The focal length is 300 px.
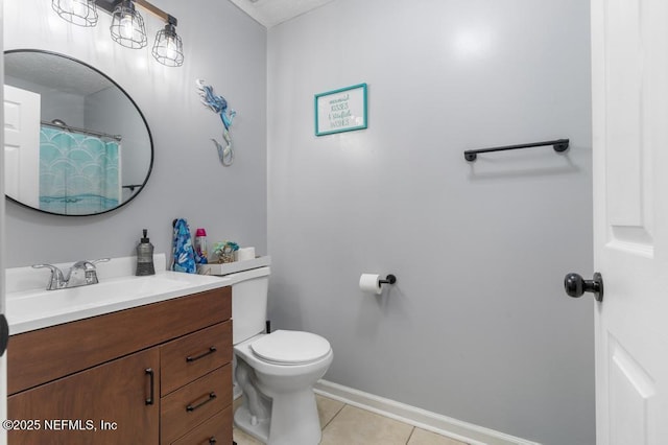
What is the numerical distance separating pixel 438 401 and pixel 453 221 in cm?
98

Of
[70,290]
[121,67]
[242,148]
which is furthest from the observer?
[242,148]

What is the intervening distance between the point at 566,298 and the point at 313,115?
68.1 inches

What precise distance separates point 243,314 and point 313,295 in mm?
509

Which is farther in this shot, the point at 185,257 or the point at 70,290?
the point at 185,257

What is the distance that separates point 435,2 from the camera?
63.3 inches

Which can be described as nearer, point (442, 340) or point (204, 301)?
point (204, 301)

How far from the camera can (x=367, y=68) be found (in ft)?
5.94

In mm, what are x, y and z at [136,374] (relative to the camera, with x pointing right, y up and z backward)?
(-673, -517, -1008)

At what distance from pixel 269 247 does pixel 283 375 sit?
3.36ft

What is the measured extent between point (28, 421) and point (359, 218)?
1.54m

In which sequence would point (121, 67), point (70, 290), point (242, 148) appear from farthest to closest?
point (242, 148) → point (121, 67) → point (70, 290)

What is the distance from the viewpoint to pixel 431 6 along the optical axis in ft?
5.31

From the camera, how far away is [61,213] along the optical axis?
1214 millimetres

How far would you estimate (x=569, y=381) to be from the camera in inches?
52.1

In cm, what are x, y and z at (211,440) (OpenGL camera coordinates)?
(-52, -93, -127)

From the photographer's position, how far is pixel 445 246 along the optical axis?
1.60 metres

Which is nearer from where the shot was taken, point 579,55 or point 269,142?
point 579,55

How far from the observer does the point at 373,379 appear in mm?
1801

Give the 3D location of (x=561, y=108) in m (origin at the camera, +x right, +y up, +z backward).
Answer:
(1.02, 0.52, -1.34)

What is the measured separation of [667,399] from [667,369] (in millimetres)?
40

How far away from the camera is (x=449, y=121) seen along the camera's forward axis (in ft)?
5.19

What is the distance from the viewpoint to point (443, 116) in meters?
1.60
